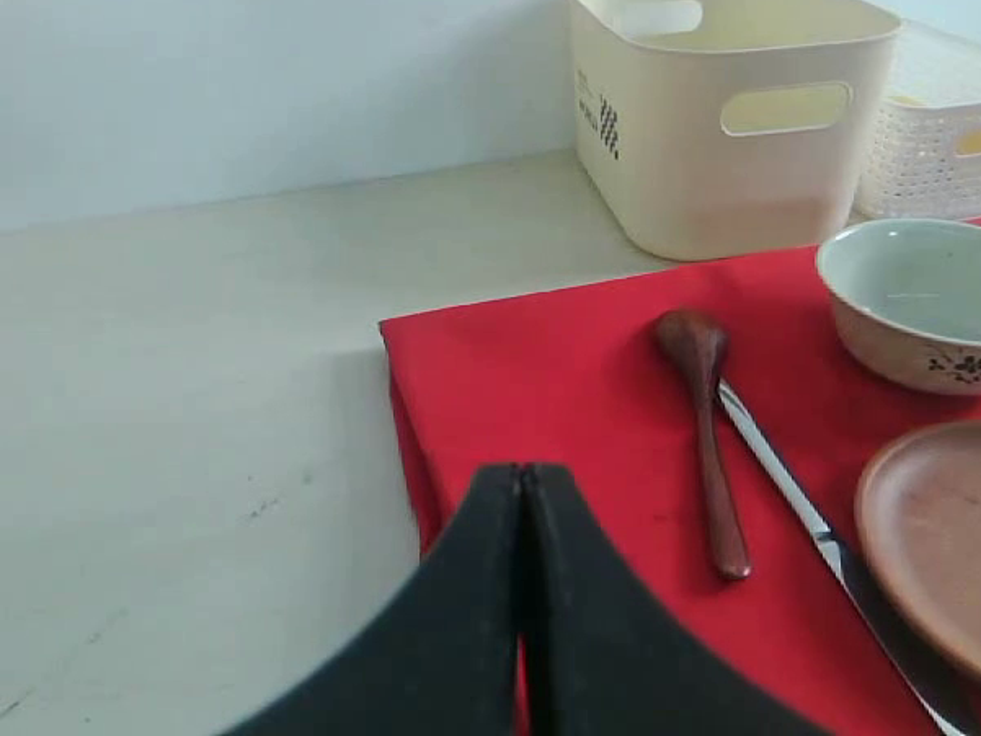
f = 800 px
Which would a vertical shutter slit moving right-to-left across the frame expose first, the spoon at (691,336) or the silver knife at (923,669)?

The silver knife

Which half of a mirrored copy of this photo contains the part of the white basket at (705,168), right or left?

Left

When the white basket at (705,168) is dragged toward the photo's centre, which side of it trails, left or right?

Right

